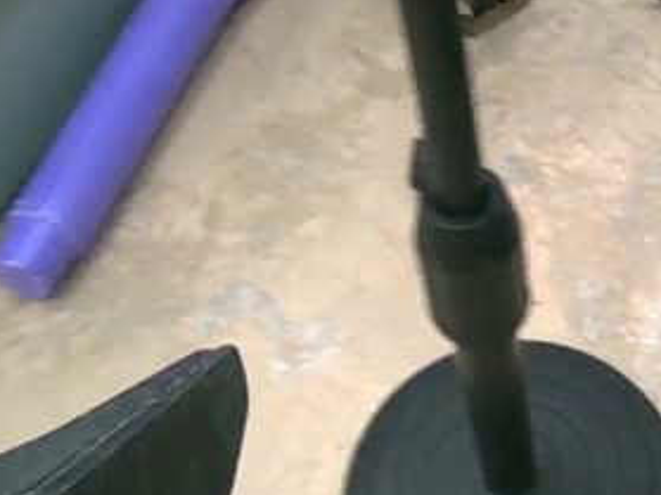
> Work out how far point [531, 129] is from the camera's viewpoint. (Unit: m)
Roughly 0.43 metres from the viewpoint.
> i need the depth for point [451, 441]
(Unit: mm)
Estimated at 332 millimetres.
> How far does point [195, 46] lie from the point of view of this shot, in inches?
I'd say 19 inches.
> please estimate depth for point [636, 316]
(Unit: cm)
It's roughly 36 centimetres from the lens.
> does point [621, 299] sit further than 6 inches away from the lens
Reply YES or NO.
YES
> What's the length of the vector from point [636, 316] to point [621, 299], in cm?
1 centimetre or so.
